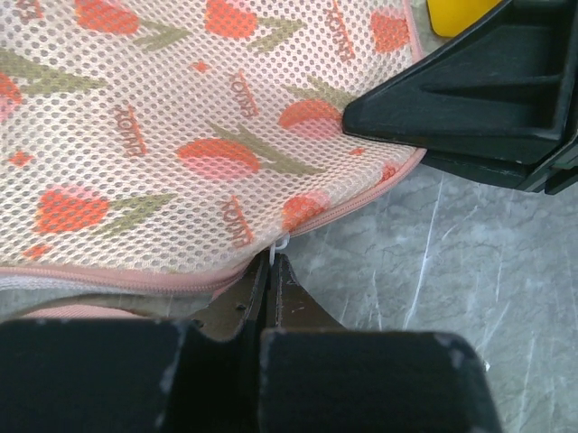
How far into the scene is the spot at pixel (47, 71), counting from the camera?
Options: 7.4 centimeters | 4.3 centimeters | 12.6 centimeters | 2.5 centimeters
12.6 centimeters
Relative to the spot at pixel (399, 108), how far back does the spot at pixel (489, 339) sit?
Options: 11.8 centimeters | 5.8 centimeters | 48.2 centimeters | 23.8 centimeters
11.8 centimeters
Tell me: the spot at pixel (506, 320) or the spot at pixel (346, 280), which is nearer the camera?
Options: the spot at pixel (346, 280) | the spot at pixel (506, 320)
the spot at pixel (346, 280)
